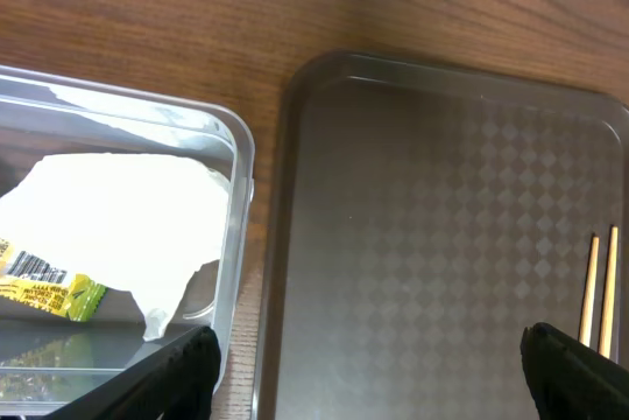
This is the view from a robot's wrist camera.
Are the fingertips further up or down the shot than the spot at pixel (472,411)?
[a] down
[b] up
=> [b]
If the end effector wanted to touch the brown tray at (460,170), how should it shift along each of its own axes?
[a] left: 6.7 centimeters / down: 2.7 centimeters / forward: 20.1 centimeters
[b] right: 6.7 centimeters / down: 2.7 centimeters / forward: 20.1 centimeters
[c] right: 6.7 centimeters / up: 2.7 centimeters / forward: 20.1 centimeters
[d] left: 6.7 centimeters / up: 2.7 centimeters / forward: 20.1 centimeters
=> [b]
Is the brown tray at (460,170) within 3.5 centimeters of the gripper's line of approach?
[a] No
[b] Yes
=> [a]
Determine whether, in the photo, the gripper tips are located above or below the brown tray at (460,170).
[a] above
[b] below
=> [b]
